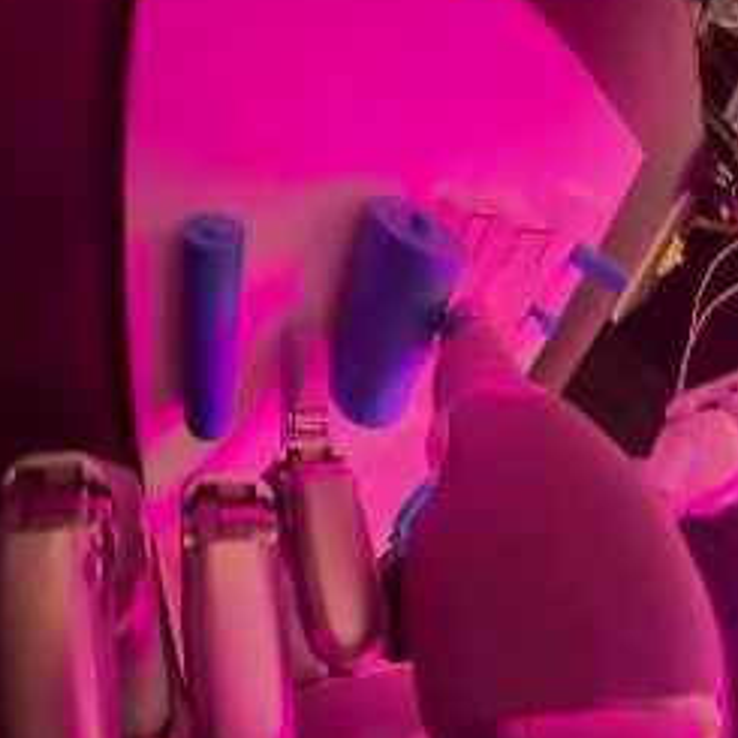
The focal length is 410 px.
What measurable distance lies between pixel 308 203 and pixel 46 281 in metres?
0.068

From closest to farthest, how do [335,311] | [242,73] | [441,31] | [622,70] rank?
1. [242,73]
2. [441,31]
3. [335,311]
4. [622,70]

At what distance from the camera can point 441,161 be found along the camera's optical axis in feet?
0.449

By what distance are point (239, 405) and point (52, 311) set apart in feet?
0.219

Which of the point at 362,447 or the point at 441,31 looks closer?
the point at 441,31

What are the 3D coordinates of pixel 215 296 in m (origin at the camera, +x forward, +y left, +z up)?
(0.086, 0.034, 0.013)

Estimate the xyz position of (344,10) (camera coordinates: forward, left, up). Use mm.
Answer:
(84, 6, 68)

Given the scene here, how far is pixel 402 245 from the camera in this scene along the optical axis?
0.109 m

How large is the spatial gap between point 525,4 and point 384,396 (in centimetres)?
12.5

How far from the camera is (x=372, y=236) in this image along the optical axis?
11.5 centimetres

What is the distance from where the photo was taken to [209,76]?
2.86 inches

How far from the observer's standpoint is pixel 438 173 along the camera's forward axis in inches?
5.48

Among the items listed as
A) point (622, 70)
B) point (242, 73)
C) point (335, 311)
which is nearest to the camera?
point (242, 73)

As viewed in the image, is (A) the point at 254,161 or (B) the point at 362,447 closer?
(A) the point at 254,161

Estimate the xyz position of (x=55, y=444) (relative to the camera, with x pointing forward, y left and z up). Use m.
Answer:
(0.087, 0.083, -0.013)

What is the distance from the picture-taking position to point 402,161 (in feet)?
0.409

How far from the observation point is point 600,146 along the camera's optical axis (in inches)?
8.85

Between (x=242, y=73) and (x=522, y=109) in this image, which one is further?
(x=522, y=109)

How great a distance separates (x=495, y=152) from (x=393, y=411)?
9.5 cm

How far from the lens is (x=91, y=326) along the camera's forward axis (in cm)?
8.3

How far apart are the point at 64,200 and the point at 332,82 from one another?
0.064 meters

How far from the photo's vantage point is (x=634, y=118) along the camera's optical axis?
0.242m

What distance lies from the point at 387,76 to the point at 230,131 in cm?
4.6
